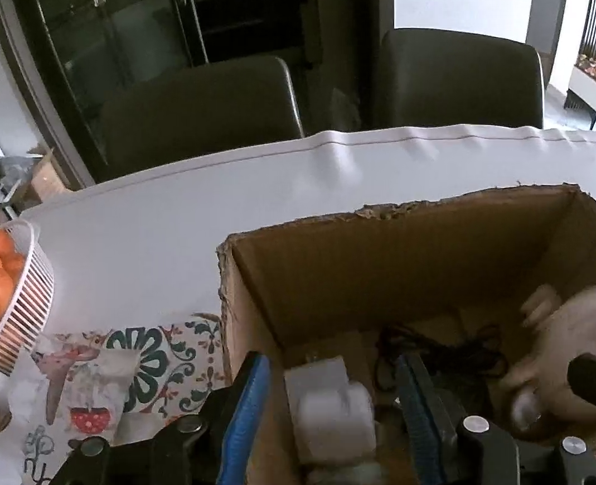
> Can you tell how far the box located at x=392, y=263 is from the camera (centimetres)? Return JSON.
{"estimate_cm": 20.5}
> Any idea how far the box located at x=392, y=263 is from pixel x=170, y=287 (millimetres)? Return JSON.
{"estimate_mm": 255}
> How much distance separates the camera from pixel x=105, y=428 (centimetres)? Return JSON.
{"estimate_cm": 23.1}
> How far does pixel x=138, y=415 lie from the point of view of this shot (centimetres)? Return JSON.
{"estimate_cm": 26.8}
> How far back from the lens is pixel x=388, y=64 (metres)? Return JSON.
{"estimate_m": 0.612}
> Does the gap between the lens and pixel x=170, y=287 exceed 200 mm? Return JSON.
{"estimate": true}
